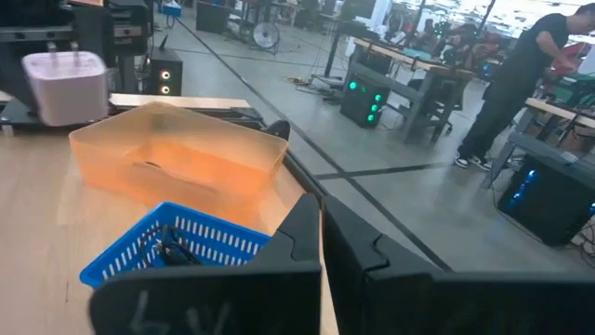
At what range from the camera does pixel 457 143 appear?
11.587ft

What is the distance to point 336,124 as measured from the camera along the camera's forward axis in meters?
3.245

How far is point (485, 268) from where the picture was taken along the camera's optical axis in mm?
1695

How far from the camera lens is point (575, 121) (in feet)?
6.616

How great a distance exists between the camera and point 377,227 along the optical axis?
180.9 centimetres

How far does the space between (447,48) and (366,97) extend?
92.2 centimetres

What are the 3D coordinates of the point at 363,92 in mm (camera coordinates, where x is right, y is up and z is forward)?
(746, 832, 3397)

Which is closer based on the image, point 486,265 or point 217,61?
point 486,265

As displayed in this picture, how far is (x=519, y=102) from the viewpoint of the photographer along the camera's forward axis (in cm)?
238.7

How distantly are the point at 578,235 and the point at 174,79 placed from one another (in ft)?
10.445

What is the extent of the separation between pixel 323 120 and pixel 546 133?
1912 mm

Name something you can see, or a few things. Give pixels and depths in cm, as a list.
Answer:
- person (521,74): 229.5 cm

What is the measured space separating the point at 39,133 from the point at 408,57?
311.2 cm

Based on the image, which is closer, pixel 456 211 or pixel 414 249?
pixel 414 249

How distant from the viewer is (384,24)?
377.5 cm

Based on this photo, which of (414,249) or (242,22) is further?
(242,22)

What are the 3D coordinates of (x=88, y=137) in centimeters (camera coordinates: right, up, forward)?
(-27.9, 4.0, 40.5)

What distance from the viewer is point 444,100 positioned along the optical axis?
125.16 inches
